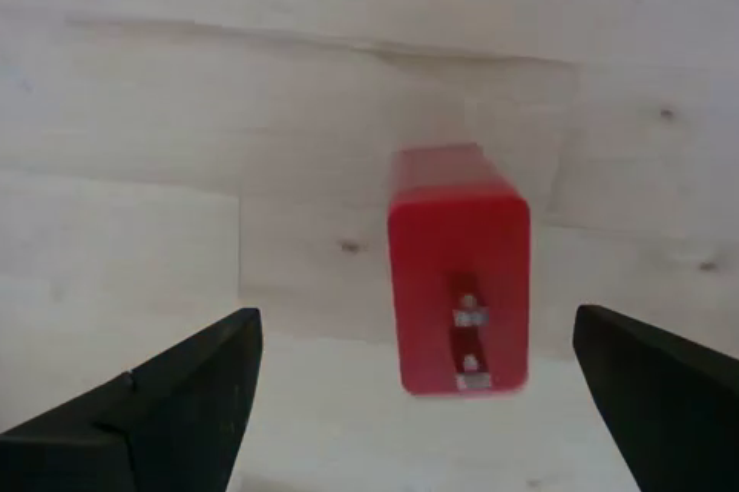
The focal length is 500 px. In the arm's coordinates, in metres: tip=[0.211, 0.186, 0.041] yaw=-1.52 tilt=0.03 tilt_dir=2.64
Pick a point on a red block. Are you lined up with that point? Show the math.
Red block: pixel (459, 268)
Spot straight below the gripper: (416, 323)
Error right in the picture ≈ 0.007 m
Error up in the picture ≈ 0.018 m
Picture right, in the arm's axes = (cos(yaw), sin(yaw)) = (cos(-1.52), sin(-1.52)) = (0.051, -0.999)
Picture up, in the arm's axes = (-sin(yaw), cos(yaw)) = (0.999, 0.051)
Move = error right * picture right + error up * picture up = 0.007 * (0.051, -0.999) + 0.018 * (0.999, 0.051) = (0.018, -0.006) m
Target = tip + move = (0.211, 0.186) + (0.018, -0.006) = (0.229, 0.180) m
Length of the move = sqrt(0.018^2 + (-0.006)^2) = 0.019 m
Lined up (within 0.02 m)? 0.019 < 0.02, so yes
